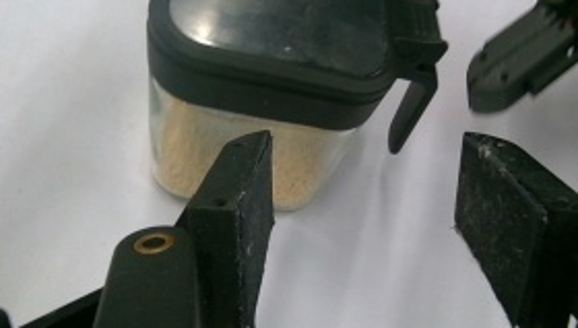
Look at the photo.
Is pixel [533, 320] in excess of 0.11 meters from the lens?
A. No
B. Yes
A. No
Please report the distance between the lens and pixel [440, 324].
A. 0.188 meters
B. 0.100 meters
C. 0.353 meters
A. 0.188 meters
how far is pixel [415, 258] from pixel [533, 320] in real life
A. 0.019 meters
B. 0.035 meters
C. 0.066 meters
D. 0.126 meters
D. 0.126 meters
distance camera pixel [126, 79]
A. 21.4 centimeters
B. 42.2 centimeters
A. 21.4 centimeters
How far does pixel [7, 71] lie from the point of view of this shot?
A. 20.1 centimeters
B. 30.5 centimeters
A. 20.1 centimeters
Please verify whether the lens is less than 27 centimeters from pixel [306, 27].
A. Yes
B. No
A. Yes
